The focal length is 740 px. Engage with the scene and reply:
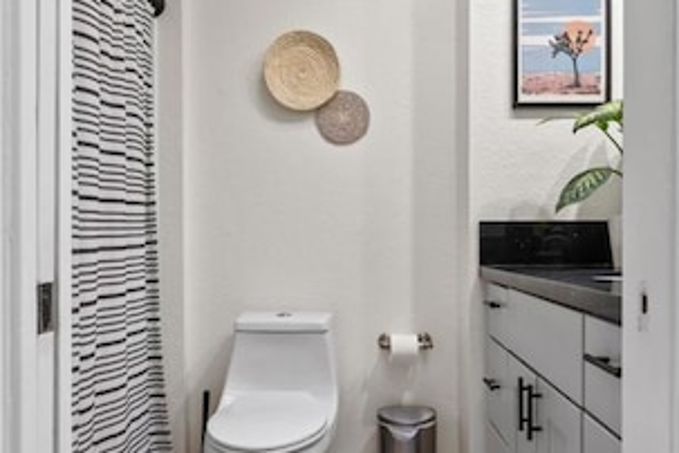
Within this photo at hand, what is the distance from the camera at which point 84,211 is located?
1.95 metres

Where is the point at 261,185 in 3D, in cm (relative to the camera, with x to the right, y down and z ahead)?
(-31, -16, 295)

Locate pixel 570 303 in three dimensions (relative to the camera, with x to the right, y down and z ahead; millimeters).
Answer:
(461, 155, 1441)

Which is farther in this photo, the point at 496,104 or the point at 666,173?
the point at 496,104

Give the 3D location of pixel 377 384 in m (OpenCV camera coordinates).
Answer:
(0.15, 0.63, 2.91)

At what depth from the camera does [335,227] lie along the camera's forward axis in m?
2.93

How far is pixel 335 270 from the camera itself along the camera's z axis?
2.93 metres

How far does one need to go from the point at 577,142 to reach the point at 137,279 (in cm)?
156

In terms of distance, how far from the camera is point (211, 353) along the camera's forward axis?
2932 millimetres

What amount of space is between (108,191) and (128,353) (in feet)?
1.79

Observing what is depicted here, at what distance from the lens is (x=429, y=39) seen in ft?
9.64

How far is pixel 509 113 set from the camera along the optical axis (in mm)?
2568

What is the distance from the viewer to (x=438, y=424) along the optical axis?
287 cm

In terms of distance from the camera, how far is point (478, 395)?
2.62 metres

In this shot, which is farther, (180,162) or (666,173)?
(180,162)

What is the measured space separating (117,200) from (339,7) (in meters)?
1.25

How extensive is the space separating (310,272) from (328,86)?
0.74 metres

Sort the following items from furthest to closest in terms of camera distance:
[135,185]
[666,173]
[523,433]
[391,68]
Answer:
[391,68] → [135,185] → [523,433] → [666,173]

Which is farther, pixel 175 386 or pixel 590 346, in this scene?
pixel 175 386

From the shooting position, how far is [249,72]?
2962mm

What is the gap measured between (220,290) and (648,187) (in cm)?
224

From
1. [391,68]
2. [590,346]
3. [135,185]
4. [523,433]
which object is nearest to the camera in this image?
[590,346]

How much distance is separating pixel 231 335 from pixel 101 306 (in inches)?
35.4
